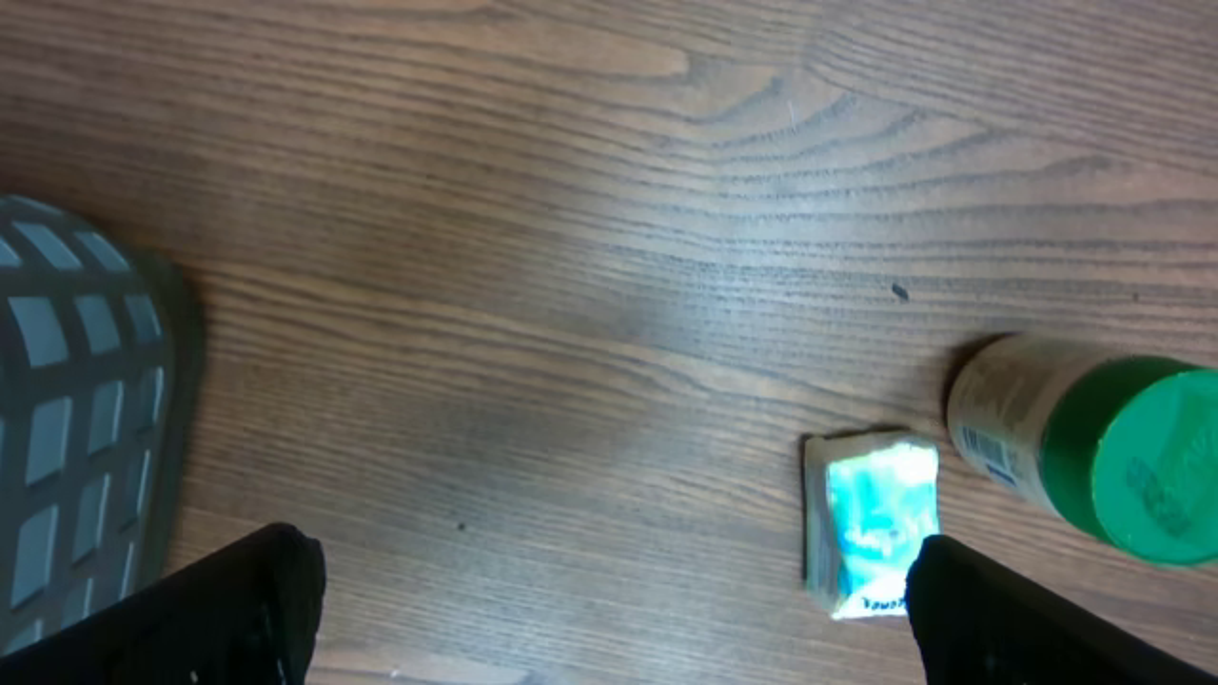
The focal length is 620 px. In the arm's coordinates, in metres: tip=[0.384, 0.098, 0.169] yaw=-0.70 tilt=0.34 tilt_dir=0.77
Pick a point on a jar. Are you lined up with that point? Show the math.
Jar: at (1080, 419)
Going straight down, the gripper lands at: (594, 373)
Gap right in the picture ≈ 0.158 m
Gap up in the picture ≈ -0.003 m
Picture right, in the arm's axes = (cos(yaw), sin(yaw)) = (cos(-0.70), sin(-0.70)) = (0.765, -0.644)
Picture up, in the arm's axes = (-sin(yaw), cos(yaw)) = (0.644, 0.765)
Move = gap right × picture right + gap up × picture up = 0.158 × (0.765, -0.644) + (-0.003) × (0.644, 0.765) = (0.119, -0.104) m
Target = tip + move = (0.384, 0.098) + (0.119, -0.104) = (0.503, -0.006) m
Length of the move = √(0.119² + (-0.104)²) = 0.158 m
Lined up (within 0.02 m)? 0.158 ≥ 0.02, so no
